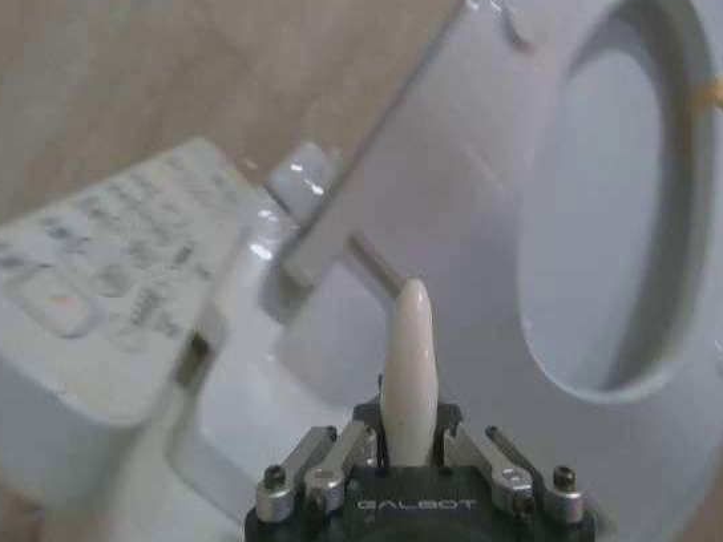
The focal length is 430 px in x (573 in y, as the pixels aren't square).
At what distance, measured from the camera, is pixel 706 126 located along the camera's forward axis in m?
0.408

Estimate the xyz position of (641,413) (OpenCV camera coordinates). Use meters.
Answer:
(0.223, 0.085, 0.326)

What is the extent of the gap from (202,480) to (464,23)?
10.41 inches

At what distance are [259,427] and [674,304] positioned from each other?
38.6 centimetres

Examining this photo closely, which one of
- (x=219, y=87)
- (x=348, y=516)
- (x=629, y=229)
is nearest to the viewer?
(x=348, y=516)

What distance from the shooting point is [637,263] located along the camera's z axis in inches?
17.17

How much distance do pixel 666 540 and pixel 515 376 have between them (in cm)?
20.6

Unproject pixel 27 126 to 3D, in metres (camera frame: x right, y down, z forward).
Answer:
(-0.352, -0.114, 0.478)

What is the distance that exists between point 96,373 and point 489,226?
0.225 metres

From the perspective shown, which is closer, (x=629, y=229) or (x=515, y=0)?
(x=515, y=0)

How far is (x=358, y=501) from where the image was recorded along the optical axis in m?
0.118

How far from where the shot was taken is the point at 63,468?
130 mm

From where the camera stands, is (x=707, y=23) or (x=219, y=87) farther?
(x=219, y=87)

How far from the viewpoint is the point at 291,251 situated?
31.9 cm

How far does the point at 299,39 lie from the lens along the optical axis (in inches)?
21.96

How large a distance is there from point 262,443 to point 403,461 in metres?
0.151

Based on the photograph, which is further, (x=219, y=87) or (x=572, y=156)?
(x=219, y=87)

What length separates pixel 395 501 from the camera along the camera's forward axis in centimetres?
11.6

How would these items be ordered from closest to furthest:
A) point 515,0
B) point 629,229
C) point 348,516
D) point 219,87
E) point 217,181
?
point 348,516 → point 515,0 → point 217,181 → point 629,229 → point 219,87

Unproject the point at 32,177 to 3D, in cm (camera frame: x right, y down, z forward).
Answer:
(-35.2, -7.5, 48.6)

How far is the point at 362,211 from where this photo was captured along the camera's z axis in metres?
0.288

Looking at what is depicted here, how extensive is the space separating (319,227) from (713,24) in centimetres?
42.3

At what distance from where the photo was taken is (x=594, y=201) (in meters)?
0.412
